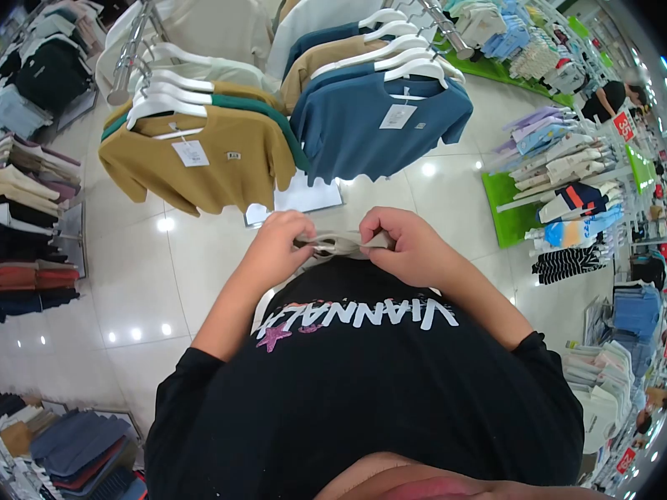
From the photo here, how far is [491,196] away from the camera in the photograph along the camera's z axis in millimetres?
1829

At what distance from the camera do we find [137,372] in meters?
1.284

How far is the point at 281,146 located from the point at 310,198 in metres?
0.972

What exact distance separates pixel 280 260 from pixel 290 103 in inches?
21.28

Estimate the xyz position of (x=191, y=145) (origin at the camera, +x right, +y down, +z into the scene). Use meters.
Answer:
(-0.319, -0.242, 0.486)

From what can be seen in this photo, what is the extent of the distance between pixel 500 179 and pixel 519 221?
0.469m

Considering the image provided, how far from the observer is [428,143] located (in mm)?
799

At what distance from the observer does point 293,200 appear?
1521mm

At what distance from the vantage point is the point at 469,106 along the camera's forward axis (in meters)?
0.559

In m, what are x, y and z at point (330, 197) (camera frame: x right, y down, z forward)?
(-0.017, -0.326, 1.576)

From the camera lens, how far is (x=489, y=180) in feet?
5.628

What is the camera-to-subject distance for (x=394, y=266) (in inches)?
11.24

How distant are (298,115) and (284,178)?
0.638 ft

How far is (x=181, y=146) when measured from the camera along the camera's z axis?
0.483 m

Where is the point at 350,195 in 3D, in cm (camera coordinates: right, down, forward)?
(11.4, -35.4, 165.6)

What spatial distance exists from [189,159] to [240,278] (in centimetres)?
41.2

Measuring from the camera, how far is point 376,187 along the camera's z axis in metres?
1.685
